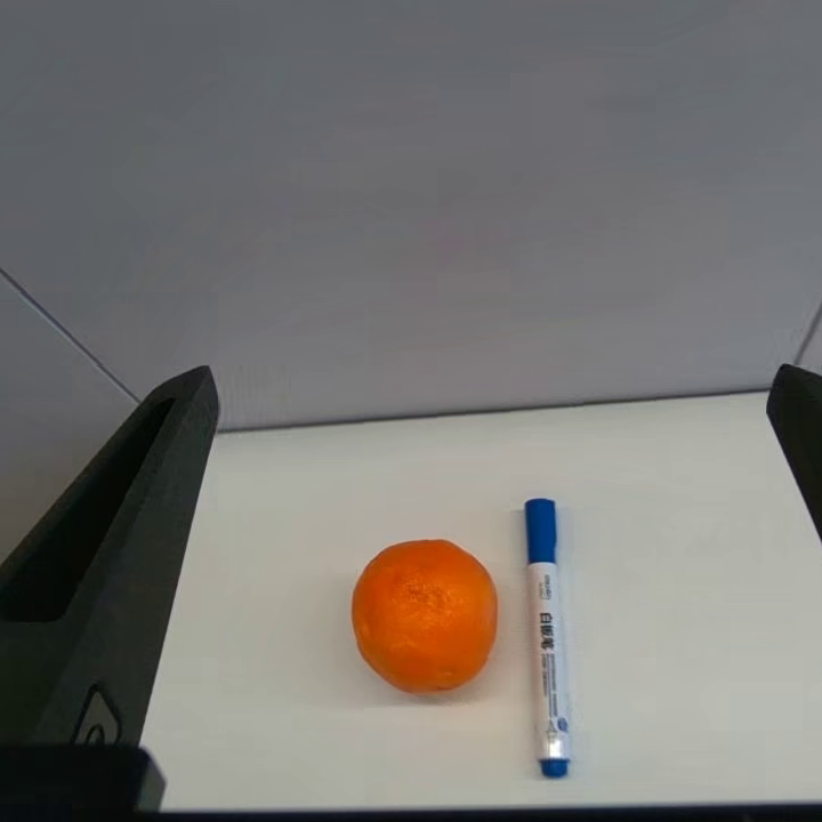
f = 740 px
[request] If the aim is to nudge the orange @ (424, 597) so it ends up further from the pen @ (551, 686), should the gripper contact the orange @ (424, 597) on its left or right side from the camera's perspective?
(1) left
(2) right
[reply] 2
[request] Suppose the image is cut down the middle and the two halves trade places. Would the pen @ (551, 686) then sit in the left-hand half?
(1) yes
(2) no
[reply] 1
